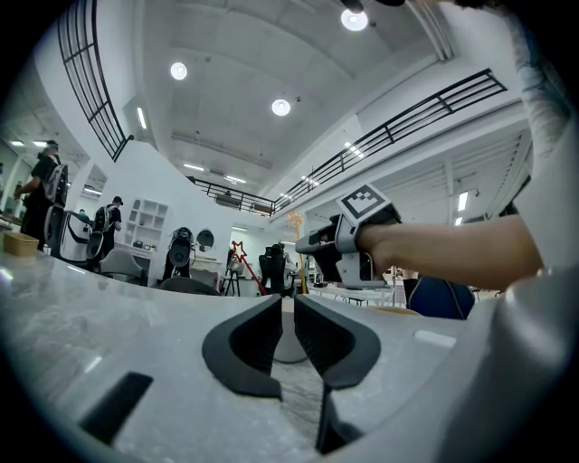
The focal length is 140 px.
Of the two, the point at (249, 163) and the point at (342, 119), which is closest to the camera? The point at (342, 119).
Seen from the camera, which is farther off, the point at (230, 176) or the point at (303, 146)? The point at (230, 176).
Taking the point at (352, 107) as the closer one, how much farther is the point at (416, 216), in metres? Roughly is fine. Approximately 0.5 metres.
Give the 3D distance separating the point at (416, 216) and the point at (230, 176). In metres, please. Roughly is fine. Approximately 9.5 metres.
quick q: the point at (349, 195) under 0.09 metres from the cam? No.
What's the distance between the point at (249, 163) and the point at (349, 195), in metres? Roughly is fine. Approximately 7.7 metres.
